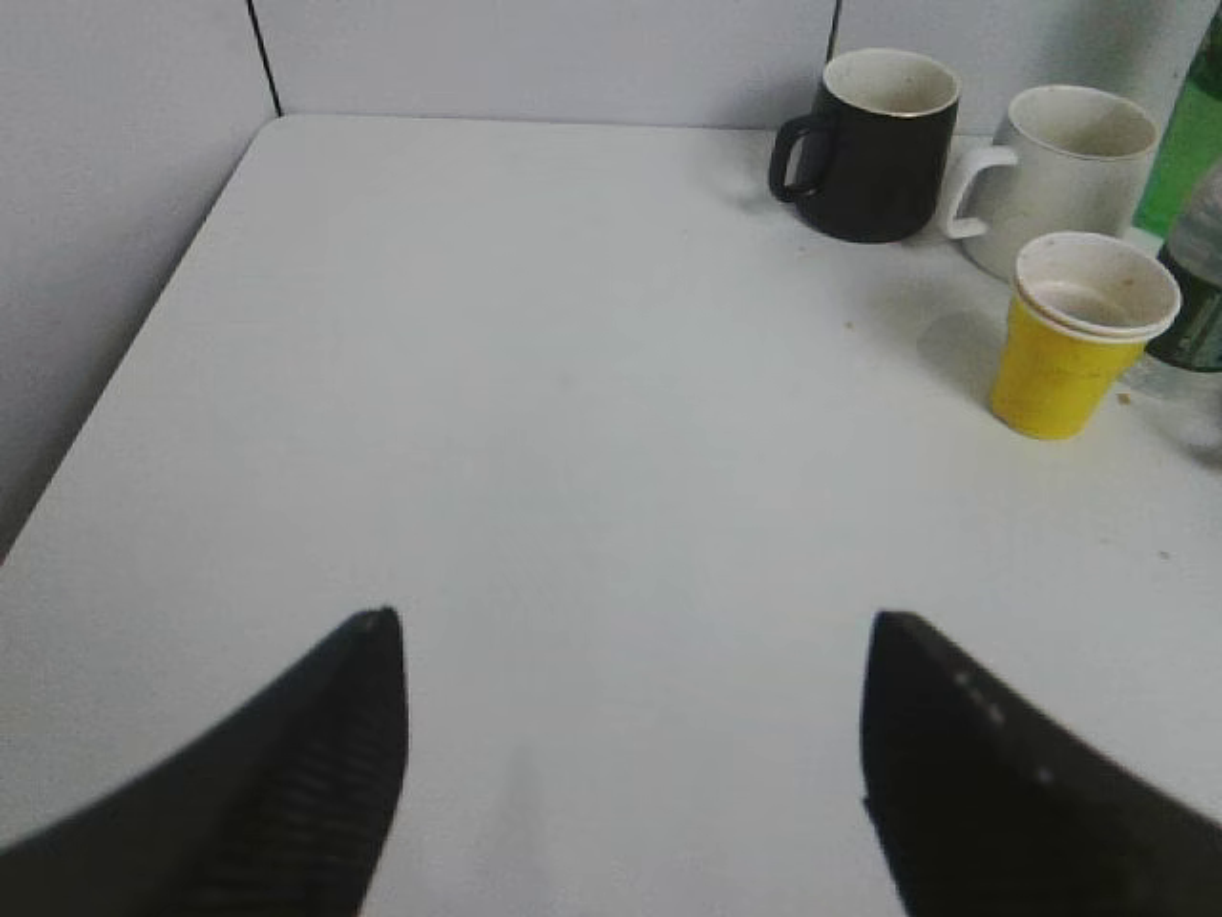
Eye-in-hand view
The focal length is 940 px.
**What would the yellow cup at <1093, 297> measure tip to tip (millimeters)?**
98 millimeters

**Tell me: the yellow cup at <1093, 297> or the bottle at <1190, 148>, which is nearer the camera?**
the yellow cup

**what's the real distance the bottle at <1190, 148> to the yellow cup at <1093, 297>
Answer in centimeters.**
16.7 centimeters

